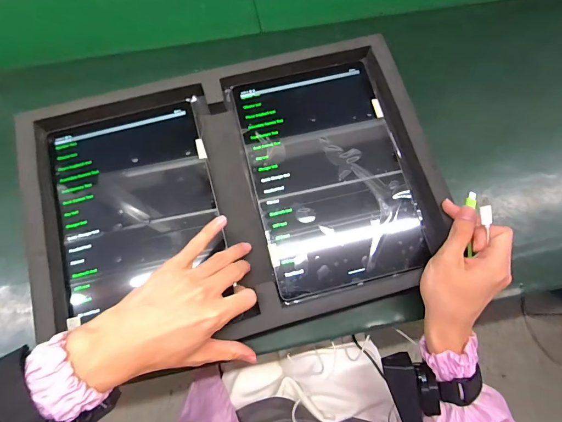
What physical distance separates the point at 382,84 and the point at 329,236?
19.4cm

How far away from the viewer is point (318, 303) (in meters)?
0.329

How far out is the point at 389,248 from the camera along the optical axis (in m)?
0.365

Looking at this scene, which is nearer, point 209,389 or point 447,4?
point 447,4

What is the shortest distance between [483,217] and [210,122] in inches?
11.83

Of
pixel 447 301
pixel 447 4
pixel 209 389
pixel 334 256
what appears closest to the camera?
pixel 447 301

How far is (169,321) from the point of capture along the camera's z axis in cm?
26.5

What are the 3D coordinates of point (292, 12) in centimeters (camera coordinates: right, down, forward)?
(1.6, -27.2, 46.9)

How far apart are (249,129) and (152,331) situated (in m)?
0.236

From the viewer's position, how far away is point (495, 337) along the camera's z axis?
1.042 metres

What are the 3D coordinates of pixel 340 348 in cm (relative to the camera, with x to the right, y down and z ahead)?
(8.0, 18.4, 45.6)

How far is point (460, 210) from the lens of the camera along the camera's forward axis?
0.335m

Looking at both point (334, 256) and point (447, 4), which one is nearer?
point (334, 256)

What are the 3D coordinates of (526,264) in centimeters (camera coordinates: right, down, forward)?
(27.2, 5.9, 37.8)

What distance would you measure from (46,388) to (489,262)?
1.185 ft

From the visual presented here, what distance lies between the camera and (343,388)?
432mm

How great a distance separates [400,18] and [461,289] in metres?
0.375

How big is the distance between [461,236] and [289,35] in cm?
33.8

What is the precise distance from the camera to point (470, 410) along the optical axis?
0.324m

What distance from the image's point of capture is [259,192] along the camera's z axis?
37.5 cm

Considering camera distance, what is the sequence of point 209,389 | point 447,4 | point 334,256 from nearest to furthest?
point 334,256 < point 447,4 < point 209,389

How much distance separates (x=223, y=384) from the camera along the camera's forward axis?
19.73 inches

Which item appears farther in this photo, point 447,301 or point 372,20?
point 372,20
